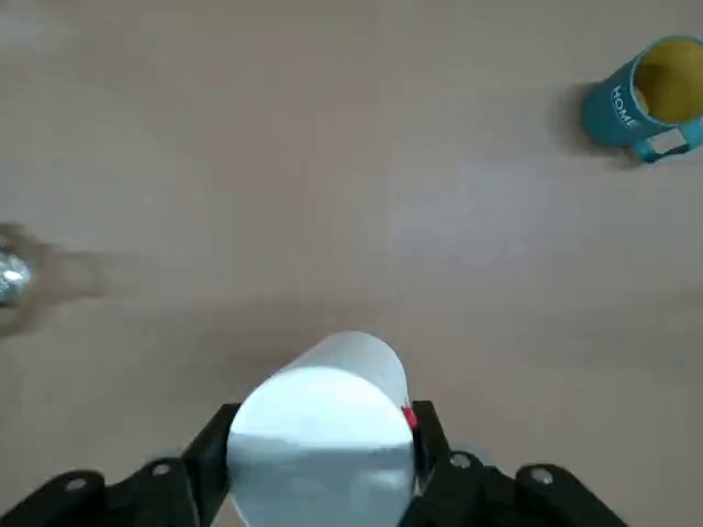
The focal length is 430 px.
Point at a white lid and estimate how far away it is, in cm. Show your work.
Pixel: (321, 441)
Edges: (227, 446), (412, 446)
Apparent span = 412 − 227 = 185 px
Physical span ≈ 5.4 cm
Distance from the camera = focal length × physical span ÷ apparent span = 430 × 5.4 ÷ 185 = 12.6 cm
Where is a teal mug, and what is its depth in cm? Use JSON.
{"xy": [650, 98], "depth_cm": 46.2}
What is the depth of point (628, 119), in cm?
40.4
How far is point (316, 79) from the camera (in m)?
0.482
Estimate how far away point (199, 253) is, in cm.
49.3
